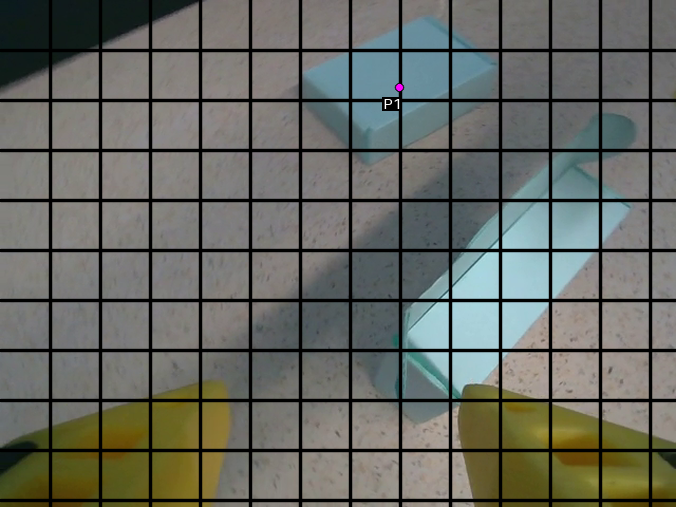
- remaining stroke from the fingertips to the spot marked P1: 33.0 centimetres
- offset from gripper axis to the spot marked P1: Right 4.8 centimetres and up 3.8 centimetres
